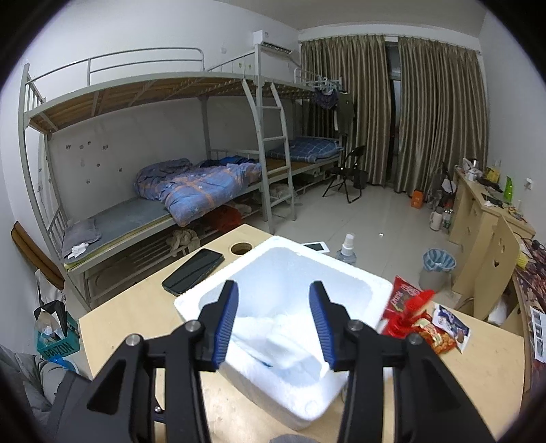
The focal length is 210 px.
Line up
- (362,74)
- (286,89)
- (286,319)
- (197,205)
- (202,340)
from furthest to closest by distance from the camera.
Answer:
(362,74)
(286,89)
(197,205)
(286,319)
(202,340)

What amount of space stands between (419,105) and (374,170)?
1.386 m

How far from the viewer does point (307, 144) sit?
3049 mm

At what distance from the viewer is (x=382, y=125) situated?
2.654m

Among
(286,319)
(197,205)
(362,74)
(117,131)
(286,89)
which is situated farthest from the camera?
(362,74)

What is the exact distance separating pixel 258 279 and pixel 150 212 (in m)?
1.535

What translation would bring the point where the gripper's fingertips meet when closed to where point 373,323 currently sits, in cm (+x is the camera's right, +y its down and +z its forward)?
(9.2, 4.8, 3.5)

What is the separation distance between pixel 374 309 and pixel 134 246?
199.3 cm

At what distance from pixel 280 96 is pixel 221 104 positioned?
97.9 centimetres

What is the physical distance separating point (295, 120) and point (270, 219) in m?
2.452

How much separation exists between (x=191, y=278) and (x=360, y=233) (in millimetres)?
1835

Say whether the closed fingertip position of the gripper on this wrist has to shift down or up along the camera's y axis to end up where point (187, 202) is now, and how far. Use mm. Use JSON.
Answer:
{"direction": "up", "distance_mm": 231}

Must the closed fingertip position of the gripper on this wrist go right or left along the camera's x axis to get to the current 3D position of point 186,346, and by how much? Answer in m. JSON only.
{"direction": "left", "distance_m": 0.032}

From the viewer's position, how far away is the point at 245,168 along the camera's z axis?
161.3 cm

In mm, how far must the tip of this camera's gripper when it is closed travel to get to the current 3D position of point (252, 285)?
134

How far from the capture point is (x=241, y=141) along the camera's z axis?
275.8 cm

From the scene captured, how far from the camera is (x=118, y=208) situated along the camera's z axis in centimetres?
160.8

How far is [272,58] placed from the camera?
2529 mm

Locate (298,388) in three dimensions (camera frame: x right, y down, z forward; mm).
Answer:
(19, 114, 121)

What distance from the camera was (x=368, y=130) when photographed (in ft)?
9.329

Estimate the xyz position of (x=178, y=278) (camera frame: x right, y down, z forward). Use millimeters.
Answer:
(-215, 106, 437)

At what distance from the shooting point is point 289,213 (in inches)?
92.72

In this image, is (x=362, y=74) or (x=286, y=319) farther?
(x=362, y=74)

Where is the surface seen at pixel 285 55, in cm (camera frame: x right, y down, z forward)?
(21.3, -307.1, 265.3)

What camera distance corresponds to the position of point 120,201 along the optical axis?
177.6cm

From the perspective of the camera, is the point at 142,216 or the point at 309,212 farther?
the point at 309,212

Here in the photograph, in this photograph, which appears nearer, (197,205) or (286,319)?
(286,319)
